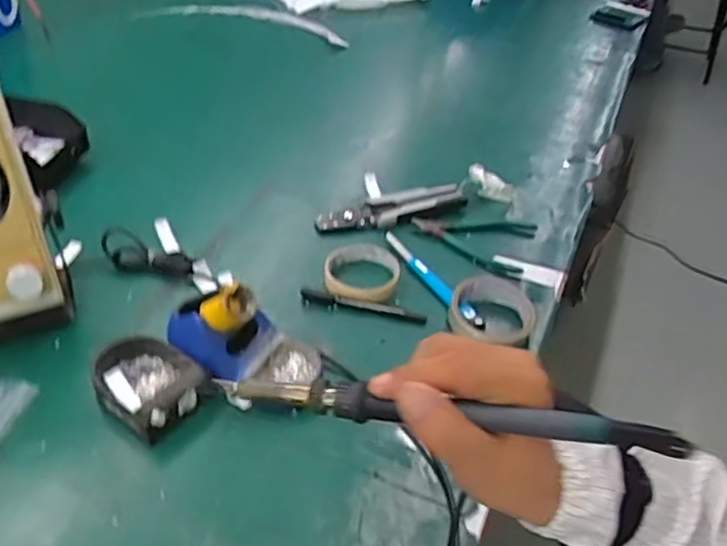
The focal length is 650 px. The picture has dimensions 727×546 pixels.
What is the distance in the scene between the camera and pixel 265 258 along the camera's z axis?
0.775 meters

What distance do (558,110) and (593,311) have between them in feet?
2.473

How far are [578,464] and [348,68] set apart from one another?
110.3 centimetres

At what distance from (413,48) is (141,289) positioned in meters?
0.869

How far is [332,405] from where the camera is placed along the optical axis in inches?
13.77

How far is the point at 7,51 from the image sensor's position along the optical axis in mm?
1152

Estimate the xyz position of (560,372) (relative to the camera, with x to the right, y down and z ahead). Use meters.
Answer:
(0.536, 0.270, 1.758)

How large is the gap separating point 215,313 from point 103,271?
0.209m

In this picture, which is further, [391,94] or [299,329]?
[391,94]

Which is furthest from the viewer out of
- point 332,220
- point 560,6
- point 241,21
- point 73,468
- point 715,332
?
point 715,332

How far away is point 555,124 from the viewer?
3.382 feet

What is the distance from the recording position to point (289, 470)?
539 millimetres

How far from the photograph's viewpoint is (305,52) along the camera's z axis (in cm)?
128.9

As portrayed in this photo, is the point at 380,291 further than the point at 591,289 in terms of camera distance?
No

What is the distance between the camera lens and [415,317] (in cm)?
67.9

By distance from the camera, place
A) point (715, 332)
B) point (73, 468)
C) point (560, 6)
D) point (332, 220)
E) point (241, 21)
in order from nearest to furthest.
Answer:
point (73, 468)
point (332, 220)
point (241, 21)
point (560, 6)
point (715, 332)

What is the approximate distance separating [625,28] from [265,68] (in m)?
0.746

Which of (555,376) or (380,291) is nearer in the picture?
(380,291)

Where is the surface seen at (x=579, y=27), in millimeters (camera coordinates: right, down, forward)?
(444, -504, 1329)

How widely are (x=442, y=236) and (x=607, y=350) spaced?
111.8 centimetres

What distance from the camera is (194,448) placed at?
0.548m

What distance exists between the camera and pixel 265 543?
0.492m

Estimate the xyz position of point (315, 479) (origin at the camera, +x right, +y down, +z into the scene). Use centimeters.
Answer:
(-4.0, 17.0, 53.4)
